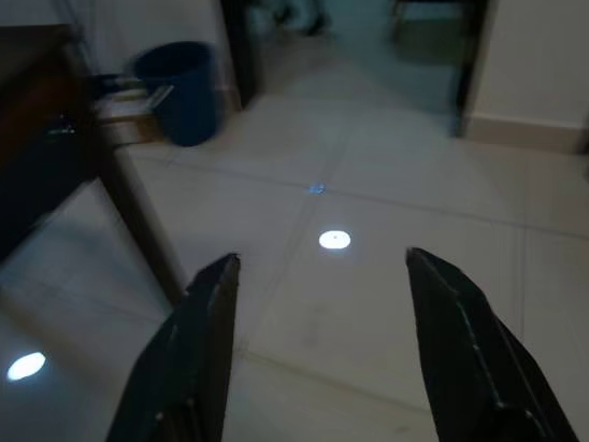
Could you estimate how far point (71,81) is from the camera?
570 mm
the depth at point (299,353)?
980 mm
I need to know if point (543,295) is closer than 2000 mm to the camera.
Yes
Quick one: depth of point (296,435)?
877 mm
Depth to point (310,248), please.
1175 mm
Distance from point (317,418) to point (543,295)?
575 mm
Tell me if point (317,418) is nearer to the camera than 400 mm.
No
